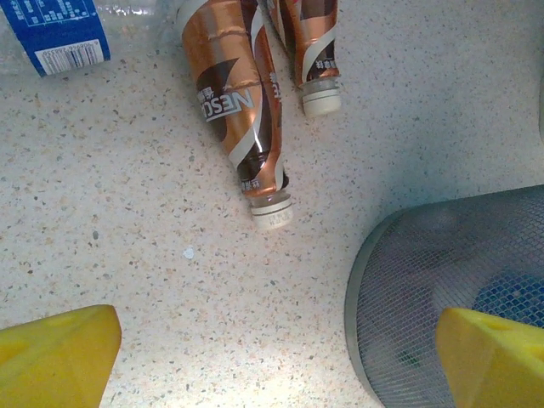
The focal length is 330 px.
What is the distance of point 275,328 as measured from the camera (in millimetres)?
267

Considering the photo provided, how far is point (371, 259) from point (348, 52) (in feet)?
0.674

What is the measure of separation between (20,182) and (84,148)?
42mm

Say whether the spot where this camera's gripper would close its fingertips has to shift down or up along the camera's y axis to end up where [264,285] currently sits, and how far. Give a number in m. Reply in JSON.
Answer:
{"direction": "down", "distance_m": 0.032}

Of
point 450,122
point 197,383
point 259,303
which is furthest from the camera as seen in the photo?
point 450,122

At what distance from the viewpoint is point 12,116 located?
8.04 inches

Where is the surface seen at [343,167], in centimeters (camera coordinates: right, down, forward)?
(6.8, -3.4, 31.4)

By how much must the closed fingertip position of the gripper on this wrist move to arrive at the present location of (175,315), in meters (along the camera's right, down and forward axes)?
(-0.070, 0.046, 0.142)

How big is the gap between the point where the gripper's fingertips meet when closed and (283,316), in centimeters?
18.8

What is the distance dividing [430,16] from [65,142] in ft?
1.356

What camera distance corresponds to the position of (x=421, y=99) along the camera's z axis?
1.218 feet

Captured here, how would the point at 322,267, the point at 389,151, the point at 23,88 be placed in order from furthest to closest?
the point at 389,151, the point at 322,267, the point at 23,88

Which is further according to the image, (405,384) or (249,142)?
(405,384)

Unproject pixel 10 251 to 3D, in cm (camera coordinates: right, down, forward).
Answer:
(-15.8, 2.9, 19.8)

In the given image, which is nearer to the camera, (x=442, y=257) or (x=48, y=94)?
(x=48, y=94)

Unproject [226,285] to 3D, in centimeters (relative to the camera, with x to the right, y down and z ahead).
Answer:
(-3.5, 6.2, 25.3)

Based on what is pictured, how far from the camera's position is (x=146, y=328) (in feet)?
0.742

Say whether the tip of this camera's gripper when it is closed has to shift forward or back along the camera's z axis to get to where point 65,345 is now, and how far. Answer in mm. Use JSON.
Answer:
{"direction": "back", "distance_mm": 22}

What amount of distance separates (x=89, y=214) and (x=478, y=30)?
0.506m

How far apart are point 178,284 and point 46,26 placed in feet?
0.565

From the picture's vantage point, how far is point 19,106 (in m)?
0.206

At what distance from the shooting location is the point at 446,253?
0.778 ft

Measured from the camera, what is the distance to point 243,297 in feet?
0.848

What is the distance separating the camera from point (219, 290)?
0.251 meters

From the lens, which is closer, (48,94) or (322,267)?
(48,94)

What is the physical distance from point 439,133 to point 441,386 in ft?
0.889

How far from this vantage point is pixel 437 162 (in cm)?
37.3
